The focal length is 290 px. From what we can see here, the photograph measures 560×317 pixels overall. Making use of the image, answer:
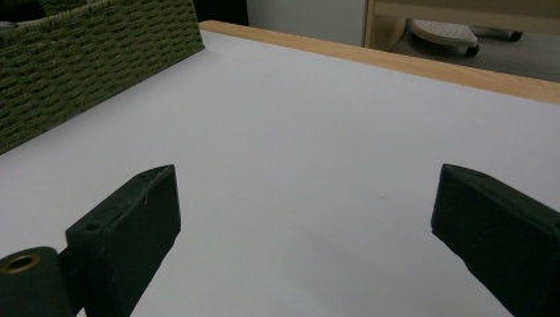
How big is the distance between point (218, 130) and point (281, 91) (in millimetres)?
109

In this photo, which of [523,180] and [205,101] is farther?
[205,101]

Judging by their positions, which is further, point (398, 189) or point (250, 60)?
point (250, 60)

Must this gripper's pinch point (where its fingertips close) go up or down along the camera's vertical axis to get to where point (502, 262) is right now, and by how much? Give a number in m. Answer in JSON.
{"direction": "down", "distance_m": 0.020}

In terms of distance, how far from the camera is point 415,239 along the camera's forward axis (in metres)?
0.220

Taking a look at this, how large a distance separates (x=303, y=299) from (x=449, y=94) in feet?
0.993

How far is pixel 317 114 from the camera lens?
350 millimetres

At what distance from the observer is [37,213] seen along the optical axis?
27.8 centimetres

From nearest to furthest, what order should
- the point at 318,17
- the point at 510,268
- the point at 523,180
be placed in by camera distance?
the point at 510,268 < the point at 523,180 < the point at 318,17

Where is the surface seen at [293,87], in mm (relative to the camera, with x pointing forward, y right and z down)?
(402, 20, -98)

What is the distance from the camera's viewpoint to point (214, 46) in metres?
0.538

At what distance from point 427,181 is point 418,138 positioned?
0.203ft

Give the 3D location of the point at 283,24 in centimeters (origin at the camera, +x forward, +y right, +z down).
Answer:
(171.1, 2.3, -80.0)

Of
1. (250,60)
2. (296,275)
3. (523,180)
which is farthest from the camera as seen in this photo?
(250,60)

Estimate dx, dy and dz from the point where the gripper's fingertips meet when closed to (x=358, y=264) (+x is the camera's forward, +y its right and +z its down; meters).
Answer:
(0.098, 0.049, 0.072)

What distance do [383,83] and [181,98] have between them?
0.281 m

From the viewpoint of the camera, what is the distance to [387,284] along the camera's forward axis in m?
0.198

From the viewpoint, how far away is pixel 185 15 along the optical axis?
47.9 centimetres

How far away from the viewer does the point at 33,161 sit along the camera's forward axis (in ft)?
1.108

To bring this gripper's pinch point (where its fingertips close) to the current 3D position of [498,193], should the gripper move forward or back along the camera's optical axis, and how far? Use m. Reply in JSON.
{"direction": "back", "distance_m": 0.037}

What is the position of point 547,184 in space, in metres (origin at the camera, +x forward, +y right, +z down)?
(0.243, 0.229, 0.022)

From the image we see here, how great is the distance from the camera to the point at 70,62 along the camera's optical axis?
37.7cm

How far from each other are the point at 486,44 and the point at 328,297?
81.51 inches

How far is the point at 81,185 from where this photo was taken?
0.985ft

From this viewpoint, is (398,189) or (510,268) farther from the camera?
(398,189)

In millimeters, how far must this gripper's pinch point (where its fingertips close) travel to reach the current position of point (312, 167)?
177

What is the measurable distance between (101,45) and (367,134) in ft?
1.241
